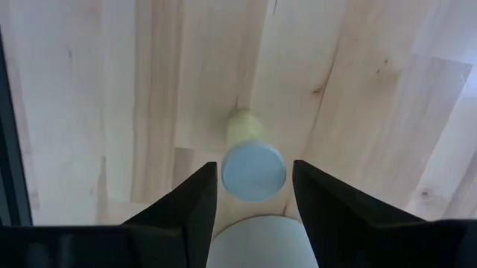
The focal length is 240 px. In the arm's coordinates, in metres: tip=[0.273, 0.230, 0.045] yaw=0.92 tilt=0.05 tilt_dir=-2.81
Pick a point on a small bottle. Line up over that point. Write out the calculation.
Small bottle: pixel (253, 172)
Going straight down, the gripper lands at: (260, 173)
Offset right in the picture ≈ -0.003 m
Offset up in the picture ≈ 0.008 m
Picture right, in the arm's axes = (cos(yaw), sin(yaw)) = (cos(0.92), sin(0.92)) = (0.606, 0.796)
Picture up, in the arm's axes = (-sin(yaw), cos(yaw)) = (-0.796, 0.606)
Move = offset right × picture right + offset up × picture up = -0.003 × (0.606, 0.796) + 0.008 × (-0.796, 0.606) = (-0.008, 0.002) m
Goal = tip + move = (0.273, 0.230) + (-0.008, 0.002) = (0.265, 0.232) m
Length of the move = √((-0.008)² + 0.002²) = 0.008 m
Lined up before moving (within 0.02 m)? 0.008 < 0.02, so yes
